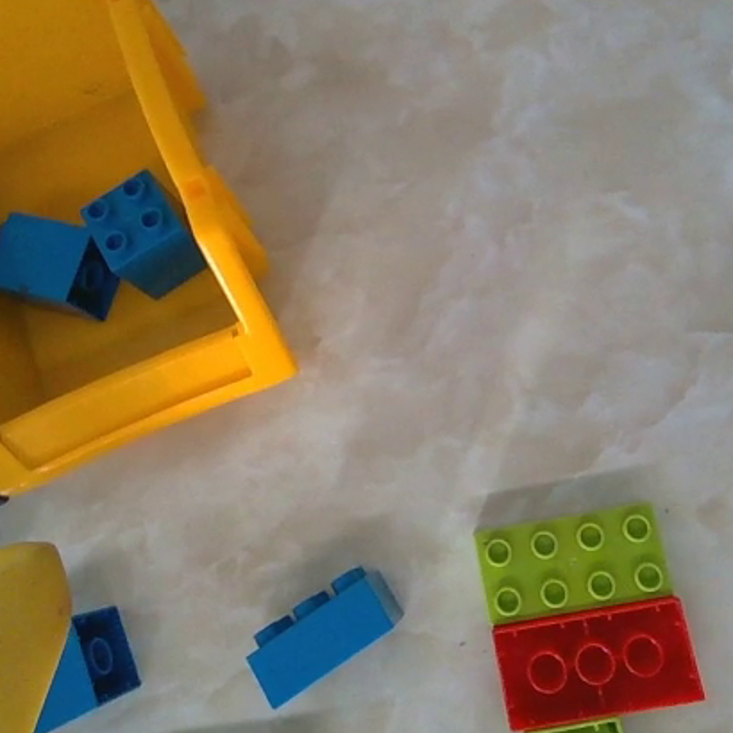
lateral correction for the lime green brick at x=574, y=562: right 57 mm
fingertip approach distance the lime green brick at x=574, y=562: 112 mm
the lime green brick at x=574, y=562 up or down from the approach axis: down
